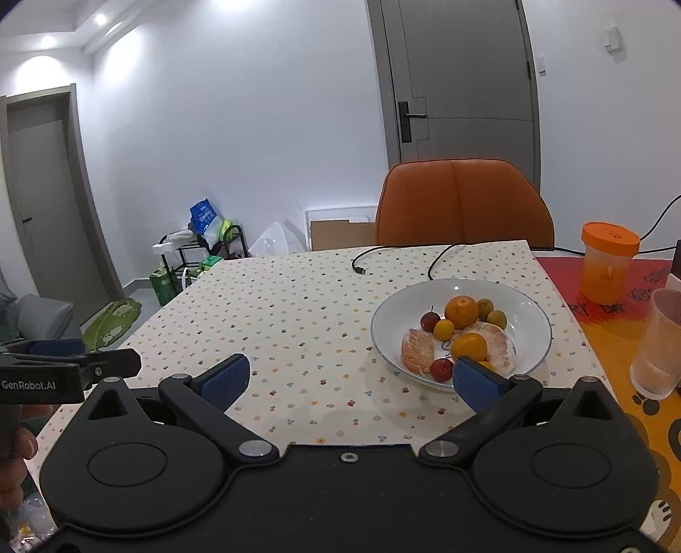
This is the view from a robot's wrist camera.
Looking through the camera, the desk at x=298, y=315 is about 18 inches away.
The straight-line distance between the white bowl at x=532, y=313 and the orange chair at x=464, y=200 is 20 inches.
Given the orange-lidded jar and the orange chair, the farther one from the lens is the orange chair.
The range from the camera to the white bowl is 13 inches.
